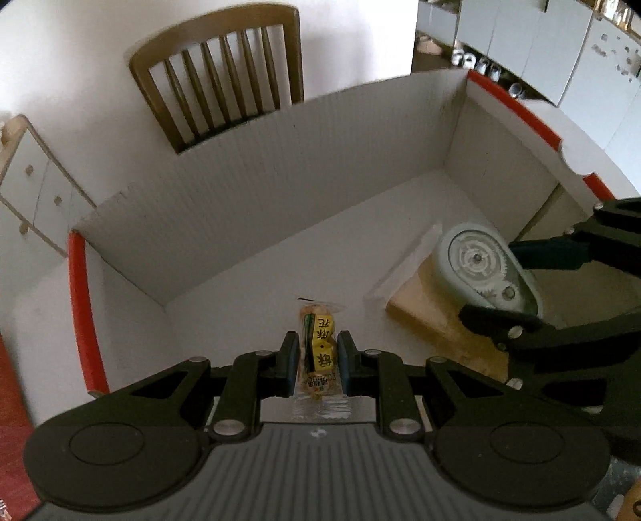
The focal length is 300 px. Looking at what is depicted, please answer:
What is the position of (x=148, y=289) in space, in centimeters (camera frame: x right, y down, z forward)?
(-10.8, 1.5, 17.3)

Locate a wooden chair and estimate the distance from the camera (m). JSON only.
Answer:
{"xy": [232, 67], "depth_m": 0.667}

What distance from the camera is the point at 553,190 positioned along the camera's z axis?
0.147m

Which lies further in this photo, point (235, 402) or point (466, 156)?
point (466, 156)

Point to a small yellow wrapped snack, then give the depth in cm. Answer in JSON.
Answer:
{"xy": [318, 344], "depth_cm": 14.2}

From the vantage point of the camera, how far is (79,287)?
9.9 centimetres

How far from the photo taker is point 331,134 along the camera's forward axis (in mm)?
154

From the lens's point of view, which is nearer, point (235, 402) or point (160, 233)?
point (235, 402)

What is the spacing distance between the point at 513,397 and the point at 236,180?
150 millimetres

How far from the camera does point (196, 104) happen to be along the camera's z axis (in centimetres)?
71.5

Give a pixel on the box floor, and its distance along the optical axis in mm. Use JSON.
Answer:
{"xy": [280, 256], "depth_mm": 213}

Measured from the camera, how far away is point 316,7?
2.037 ft

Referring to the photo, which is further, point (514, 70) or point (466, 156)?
point (514, 70)

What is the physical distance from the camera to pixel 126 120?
651 millimetres

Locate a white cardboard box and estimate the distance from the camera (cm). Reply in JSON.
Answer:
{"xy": [248, 192], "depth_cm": 15.9}

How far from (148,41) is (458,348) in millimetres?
830

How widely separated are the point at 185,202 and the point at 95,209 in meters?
0.047

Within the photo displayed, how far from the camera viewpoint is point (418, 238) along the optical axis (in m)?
0.214

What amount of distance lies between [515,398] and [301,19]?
94.2 cm

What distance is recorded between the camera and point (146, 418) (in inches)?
2.23

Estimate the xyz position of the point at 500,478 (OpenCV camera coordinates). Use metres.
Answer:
(0.034, 0.040, 0.037)

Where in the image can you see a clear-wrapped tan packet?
(436, 320)
